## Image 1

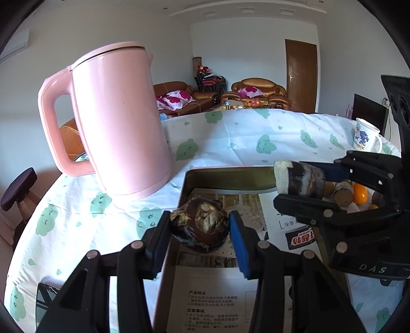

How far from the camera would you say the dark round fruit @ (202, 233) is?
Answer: 9.8 cm
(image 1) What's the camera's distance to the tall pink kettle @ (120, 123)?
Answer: 17.2 cm
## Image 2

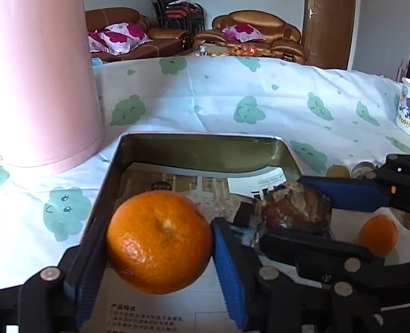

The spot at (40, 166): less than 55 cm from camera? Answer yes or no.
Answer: Yes
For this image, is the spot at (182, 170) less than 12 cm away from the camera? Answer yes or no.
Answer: No
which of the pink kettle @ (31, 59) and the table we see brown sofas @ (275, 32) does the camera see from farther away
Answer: The table we see brown sofas
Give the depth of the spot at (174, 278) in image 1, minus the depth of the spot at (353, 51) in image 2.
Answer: -342.3 cm
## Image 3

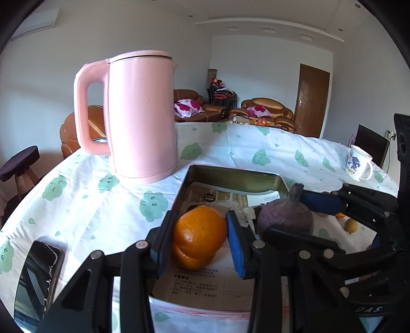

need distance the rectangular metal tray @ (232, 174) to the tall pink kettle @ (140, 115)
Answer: 17.2 cm
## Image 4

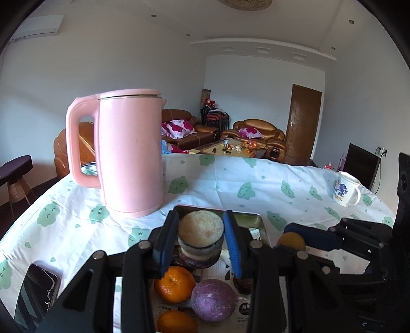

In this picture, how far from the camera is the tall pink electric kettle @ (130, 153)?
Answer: 23.3 cm
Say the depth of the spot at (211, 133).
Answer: 339.8 cm
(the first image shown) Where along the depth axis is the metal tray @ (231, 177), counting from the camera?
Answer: 20.6 cm
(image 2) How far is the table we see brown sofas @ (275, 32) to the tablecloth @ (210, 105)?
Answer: 366.1 cm
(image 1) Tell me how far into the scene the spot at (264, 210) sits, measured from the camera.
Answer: 18.8 cm
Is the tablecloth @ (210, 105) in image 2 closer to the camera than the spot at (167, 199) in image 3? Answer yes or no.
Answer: No
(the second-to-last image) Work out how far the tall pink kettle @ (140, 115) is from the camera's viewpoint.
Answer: 21.7 cm
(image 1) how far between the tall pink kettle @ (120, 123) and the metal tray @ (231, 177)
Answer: 16.0 cm
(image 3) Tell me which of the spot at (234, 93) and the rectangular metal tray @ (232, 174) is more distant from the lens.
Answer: The spot at (234, 93)
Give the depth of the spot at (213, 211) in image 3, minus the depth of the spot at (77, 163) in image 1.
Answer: -7.9 cm
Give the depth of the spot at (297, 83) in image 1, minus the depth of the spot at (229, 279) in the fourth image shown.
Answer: 281.5 cm
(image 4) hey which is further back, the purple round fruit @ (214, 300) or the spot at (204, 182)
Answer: The spot at (204, 182)
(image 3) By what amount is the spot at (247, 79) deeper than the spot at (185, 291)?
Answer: 350.3 cm
